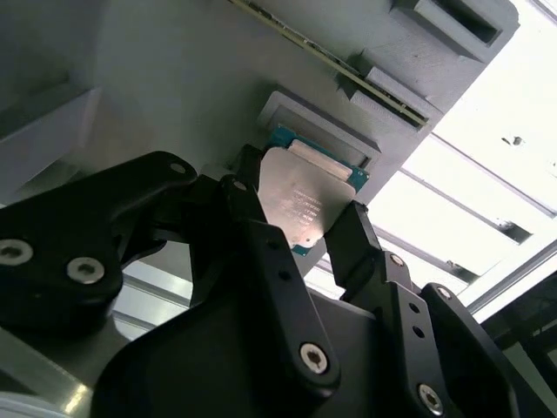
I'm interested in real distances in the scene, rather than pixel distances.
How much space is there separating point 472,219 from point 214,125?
6.01 inches

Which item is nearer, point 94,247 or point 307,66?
point 94,247

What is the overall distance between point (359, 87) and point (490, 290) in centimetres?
17.7

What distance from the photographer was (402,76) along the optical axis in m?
0.148

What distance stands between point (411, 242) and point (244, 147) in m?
0.125

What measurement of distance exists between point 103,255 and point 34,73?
0.132m

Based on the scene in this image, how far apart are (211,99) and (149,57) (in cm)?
3.1

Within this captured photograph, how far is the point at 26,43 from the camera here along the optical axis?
0.474ft

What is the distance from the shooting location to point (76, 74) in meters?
0.151

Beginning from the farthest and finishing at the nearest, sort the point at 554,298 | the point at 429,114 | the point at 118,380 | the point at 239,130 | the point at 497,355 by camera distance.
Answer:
the point at 554,298
the point at 239,130
the point at 429,114
the point at 497,355
the point at 118,380

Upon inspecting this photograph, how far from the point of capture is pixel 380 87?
0.129 m

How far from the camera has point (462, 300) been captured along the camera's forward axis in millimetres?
232

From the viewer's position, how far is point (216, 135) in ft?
0.542

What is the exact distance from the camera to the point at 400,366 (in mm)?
71

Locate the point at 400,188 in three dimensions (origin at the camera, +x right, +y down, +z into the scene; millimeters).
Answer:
(67, -10, 186)

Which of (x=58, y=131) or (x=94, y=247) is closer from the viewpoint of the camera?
(x=94, y=247)

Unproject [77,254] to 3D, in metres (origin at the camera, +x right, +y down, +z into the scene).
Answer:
(-0.037, 0.009, 0.063)

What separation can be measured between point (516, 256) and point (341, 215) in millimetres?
136

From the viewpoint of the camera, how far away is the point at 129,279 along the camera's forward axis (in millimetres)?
230

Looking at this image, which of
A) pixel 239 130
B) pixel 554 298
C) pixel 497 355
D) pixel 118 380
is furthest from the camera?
pixel 554 298

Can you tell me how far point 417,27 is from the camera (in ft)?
0.453

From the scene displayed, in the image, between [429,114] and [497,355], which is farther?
[429,114]

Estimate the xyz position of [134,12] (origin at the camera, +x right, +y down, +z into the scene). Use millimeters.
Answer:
(-58, -79, 138)
